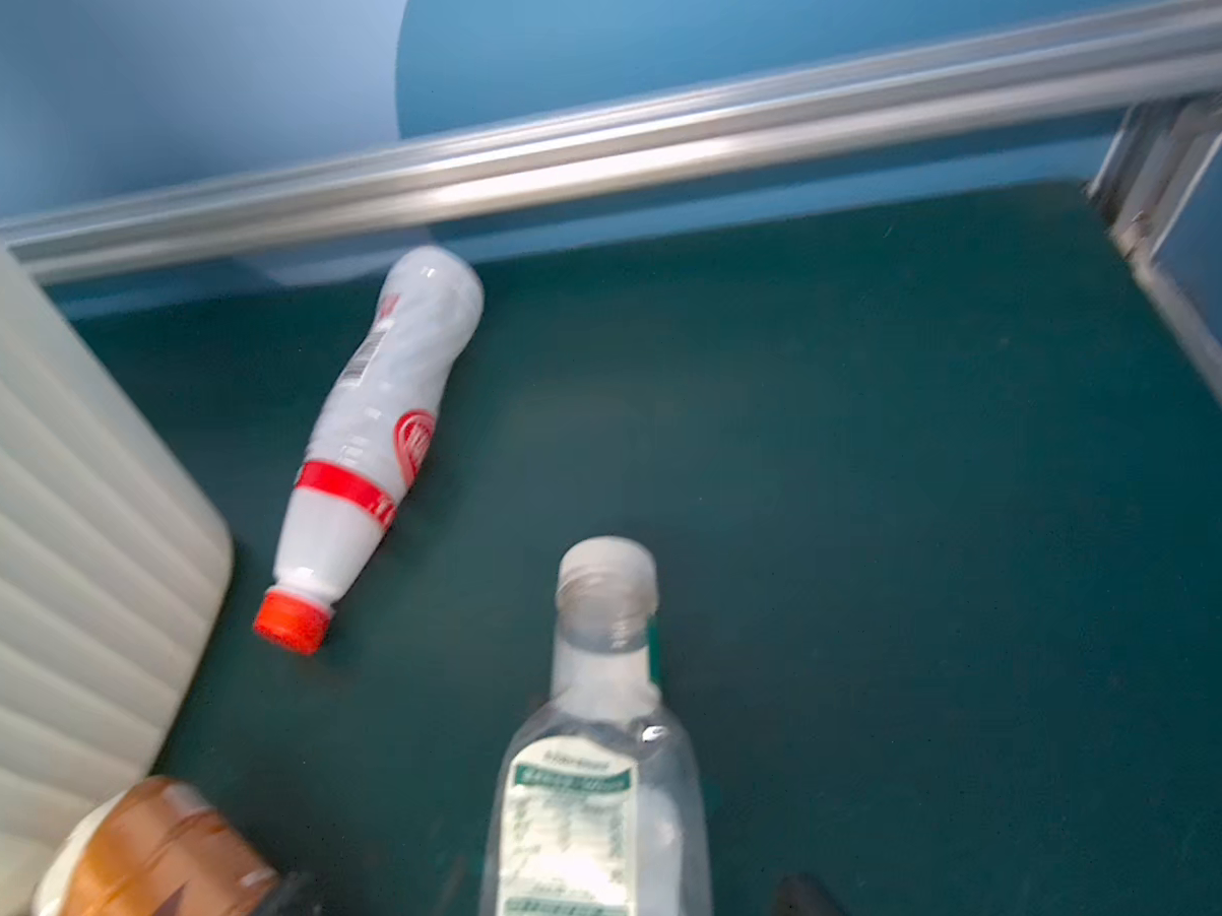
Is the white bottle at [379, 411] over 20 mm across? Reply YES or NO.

YES

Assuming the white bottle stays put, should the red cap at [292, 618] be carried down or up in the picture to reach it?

Up

